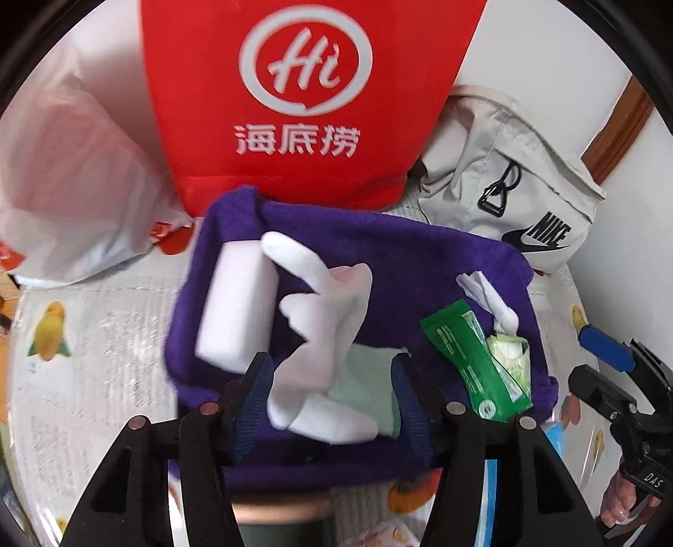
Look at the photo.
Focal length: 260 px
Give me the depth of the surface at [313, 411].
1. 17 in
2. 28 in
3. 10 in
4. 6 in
4
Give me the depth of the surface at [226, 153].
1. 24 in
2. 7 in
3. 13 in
2
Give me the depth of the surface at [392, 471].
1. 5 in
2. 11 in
1
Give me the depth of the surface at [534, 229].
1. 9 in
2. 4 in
1
